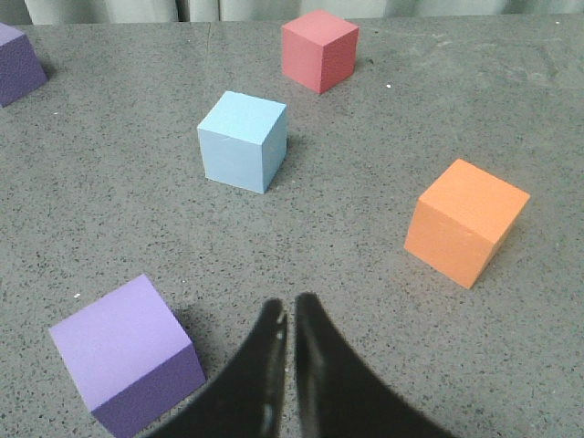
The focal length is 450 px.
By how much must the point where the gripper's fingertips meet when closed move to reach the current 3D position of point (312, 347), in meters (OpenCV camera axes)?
(0.002, -0.005, -0.029)

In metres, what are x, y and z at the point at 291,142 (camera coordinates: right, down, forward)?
(0.002, -0.068, 0.462)

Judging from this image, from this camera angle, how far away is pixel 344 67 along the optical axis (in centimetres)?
52.1

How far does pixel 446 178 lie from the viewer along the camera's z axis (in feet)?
1.13

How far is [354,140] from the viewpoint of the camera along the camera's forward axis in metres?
0.47

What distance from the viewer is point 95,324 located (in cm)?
26.5

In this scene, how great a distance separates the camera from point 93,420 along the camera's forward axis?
0.29 m

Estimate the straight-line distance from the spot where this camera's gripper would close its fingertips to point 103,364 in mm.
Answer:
178

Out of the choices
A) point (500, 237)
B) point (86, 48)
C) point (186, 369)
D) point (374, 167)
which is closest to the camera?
point (186, 369)

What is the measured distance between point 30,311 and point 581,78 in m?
0.63

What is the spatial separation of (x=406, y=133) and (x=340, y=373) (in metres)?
0.42

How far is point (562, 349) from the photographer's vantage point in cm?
32.0

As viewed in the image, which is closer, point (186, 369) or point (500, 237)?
point (186, 369)

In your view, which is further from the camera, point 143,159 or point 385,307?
point 143,159

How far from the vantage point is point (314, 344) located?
8.8 cm

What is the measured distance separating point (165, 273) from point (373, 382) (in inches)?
11.98

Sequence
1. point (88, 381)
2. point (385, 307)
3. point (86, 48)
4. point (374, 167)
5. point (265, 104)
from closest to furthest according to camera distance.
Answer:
1. point (88, 381)
2. point (385, 307)
3. point (265, 104)
4. point (374, 167)
5. point (86, 48)

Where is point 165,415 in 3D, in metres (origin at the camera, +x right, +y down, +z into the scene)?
(-0.079, 0.132, 0.289)

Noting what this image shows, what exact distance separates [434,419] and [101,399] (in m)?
0.20

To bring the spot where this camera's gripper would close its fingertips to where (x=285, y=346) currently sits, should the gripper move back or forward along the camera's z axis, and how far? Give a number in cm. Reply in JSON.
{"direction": "back", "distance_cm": 2.3}

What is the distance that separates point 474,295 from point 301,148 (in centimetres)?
21.2

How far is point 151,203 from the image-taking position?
405 millimetres

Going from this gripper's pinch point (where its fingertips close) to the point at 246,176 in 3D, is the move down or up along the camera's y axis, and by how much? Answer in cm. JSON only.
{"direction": "up", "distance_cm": 6.1}

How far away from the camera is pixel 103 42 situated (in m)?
0.58

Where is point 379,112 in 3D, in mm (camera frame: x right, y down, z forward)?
(99, -105, 495)

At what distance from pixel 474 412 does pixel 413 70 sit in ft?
1.30

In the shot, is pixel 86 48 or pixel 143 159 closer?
pixel 143 159
